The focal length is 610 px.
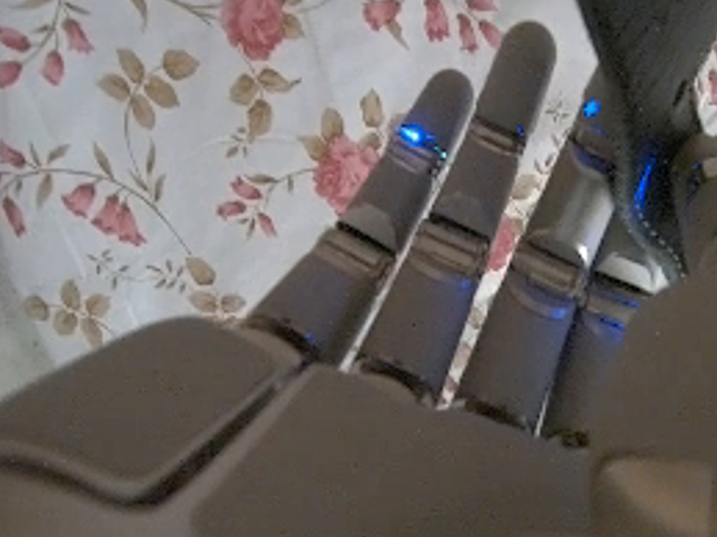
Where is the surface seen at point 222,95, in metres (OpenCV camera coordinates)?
(-0.090, -0.115, 0.482)

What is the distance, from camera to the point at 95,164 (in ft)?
1.700

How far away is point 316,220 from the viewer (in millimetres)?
493

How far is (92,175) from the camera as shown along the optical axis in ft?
1.710

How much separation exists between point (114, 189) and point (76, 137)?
0.041 m

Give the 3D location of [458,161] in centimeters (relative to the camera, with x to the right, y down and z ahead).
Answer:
(2.1, -2.0, 12.4)

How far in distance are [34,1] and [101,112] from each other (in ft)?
0.244

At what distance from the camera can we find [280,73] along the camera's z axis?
1.530ft

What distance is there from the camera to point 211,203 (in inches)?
20.04

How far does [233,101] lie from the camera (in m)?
0.480

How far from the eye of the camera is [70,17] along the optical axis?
0.489m

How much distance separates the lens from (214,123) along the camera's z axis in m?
0.489

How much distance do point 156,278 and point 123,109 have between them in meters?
0.120

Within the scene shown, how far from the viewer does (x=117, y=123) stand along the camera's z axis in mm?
505

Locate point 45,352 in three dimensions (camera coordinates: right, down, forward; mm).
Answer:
(-240, 64, 578)
